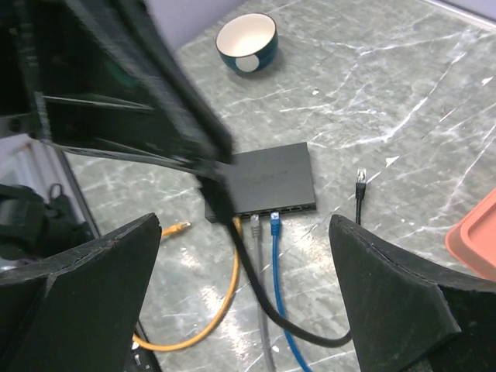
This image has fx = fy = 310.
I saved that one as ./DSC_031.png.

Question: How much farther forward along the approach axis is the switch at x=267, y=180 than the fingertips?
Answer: 0.205 metres.

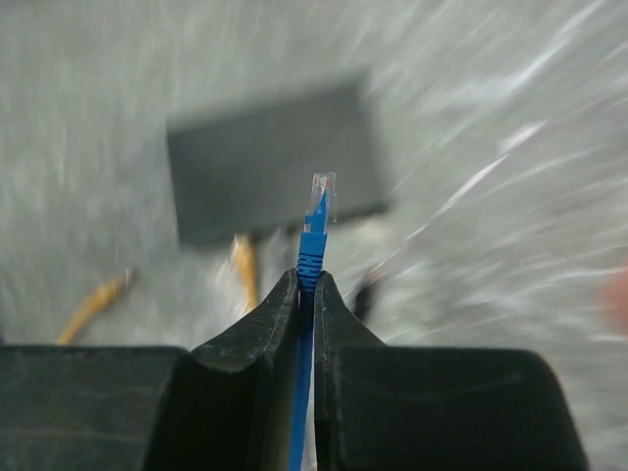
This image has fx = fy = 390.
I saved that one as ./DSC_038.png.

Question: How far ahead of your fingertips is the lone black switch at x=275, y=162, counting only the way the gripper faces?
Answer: 0.134 metres.

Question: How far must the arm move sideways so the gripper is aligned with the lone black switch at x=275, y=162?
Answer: 0.029 metres to the left.

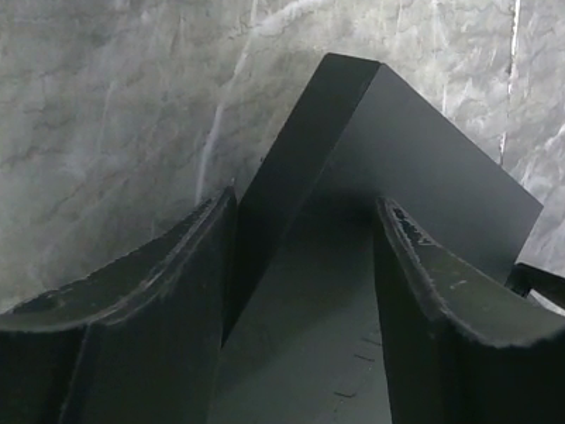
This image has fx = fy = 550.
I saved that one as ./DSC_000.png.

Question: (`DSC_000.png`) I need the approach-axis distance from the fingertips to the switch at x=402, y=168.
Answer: 0.011 metres.

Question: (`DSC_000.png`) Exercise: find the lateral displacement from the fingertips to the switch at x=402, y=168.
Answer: 0.026 metres to the right.

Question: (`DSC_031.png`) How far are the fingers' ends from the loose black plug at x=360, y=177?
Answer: 0.311 metres.

